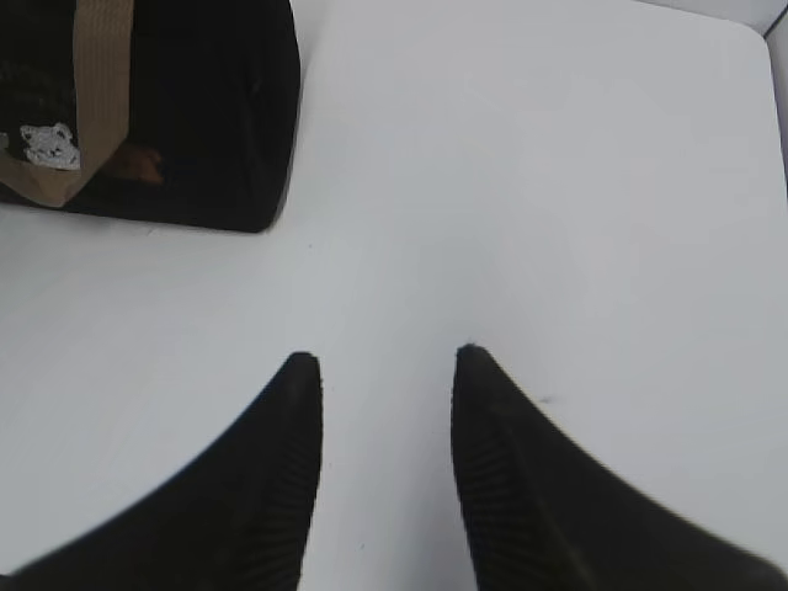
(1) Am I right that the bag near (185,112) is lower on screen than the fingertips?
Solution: No.
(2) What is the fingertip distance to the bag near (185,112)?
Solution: 10.9 in from the fingertips.
